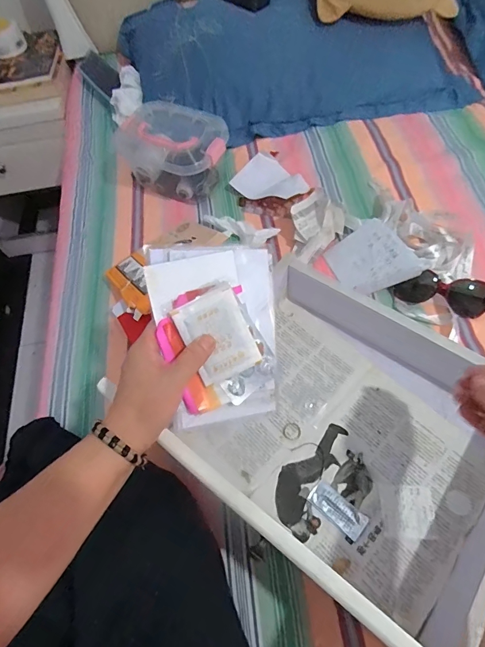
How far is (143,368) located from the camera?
32.3 centimetres

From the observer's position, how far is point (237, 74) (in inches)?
30.83

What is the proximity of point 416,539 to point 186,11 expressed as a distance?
1.04m

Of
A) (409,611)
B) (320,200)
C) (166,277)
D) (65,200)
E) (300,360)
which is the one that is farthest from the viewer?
(65,200)

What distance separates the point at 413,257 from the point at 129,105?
676 mm

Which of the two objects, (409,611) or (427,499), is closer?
(409,611)

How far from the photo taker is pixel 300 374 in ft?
1.76

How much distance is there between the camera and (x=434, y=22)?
833 millimetres

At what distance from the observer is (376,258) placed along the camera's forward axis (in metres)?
0.60

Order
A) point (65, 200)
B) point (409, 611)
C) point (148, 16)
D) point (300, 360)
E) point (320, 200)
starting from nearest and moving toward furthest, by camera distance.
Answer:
point (409, 611) < point (300, 360) < point (320, 200) < point (65, 200) < point (148, 16)

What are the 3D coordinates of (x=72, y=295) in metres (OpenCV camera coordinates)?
(-0.299, -0.050, 0.658)

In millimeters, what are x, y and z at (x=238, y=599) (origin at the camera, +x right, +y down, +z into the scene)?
(-4, 314, 426)

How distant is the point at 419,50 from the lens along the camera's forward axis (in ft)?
2.69

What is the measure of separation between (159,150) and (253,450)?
0.57 metres

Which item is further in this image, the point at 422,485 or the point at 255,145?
the point at 255,145

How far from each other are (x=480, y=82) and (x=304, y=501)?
95.7cm

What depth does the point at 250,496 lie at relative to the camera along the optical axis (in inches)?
17.80

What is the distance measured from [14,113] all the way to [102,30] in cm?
30.1

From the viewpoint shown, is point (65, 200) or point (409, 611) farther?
point (65, 200)

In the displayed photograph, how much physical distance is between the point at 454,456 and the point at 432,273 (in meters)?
0.28

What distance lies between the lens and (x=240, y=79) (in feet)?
2.57

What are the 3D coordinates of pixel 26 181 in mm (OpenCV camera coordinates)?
(-624, -409, 1077)

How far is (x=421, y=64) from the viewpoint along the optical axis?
0.82m
